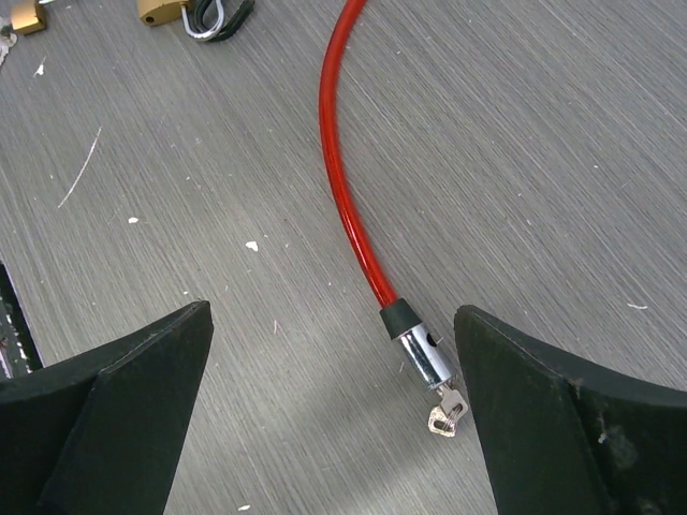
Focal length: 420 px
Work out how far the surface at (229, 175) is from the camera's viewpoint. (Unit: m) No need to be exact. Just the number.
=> 0.34
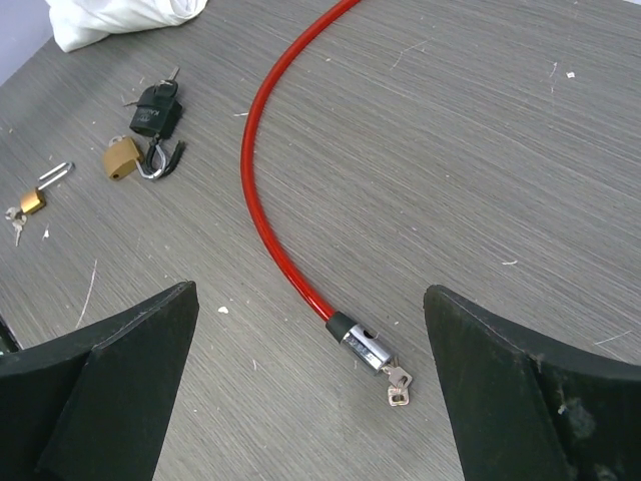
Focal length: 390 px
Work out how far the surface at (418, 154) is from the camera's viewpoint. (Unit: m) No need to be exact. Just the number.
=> 0.40
